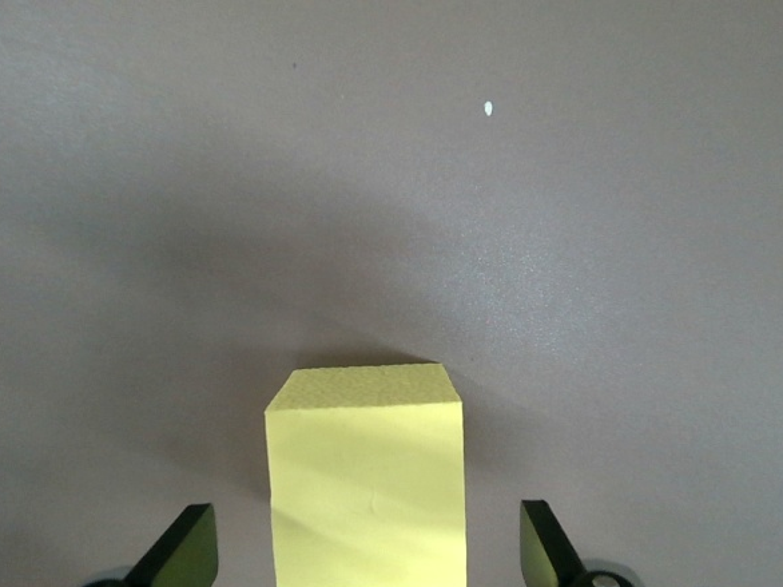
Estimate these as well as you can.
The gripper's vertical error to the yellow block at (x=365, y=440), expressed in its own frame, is 2.5 cm up.
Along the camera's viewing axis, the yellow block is 15.6 cm out.
